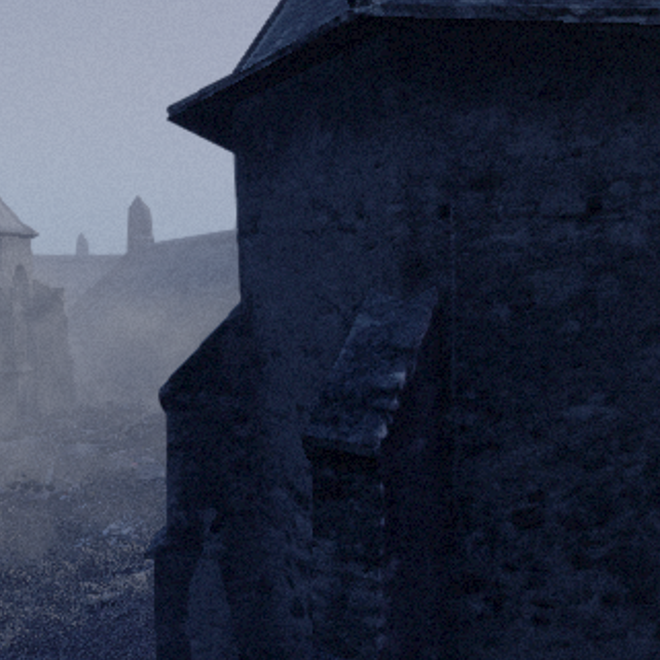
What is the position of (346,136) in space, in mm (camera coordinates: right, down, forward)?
(170, -1793, 6125)

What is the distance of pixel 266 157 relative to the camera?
730cm

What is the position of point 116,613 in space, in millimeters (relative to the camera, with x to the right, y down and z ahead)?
(-3197, 4294, 10160)

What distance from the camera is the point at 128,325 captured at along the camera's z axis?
42787mm

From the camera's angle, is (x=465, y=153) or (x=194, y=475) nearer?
(x=465, y=153)

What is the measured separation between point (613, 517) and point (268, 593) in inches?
168

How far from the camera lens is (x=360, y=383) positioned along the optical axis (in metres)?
5.22

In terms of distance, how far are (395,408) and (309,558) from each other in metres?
2.93

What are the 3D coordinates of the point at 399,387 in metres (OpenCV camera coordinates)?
(0.55, 0.45, 5.05)

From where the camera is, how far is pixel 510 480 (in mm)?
5634

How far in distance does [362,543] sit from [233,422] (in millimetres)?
3226

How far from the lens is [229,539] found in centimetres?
789

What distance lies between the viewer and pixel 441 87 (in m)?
5.46

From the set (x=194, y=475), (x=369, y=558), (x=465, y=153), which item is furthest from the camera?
(x=194, y=475)

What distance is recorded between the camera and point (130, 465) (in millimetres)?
19611

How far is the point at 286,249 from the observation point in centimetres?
708

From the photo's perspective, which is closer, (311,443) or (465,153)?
(311,443)

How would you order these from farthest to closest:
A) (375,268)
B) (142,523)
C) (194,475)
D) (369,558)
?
(142,523)
(194,475)
(375,268)
(369,558)

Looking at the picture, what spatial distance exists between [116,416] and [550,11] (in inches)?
945

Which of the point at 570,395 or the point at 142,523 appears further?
the point at 142,523

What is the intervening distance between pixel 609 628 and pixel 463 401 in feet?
7.89

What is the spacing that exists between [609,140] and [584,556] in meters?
3.58

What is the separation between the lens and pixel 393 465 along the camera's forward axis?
5.00 meters
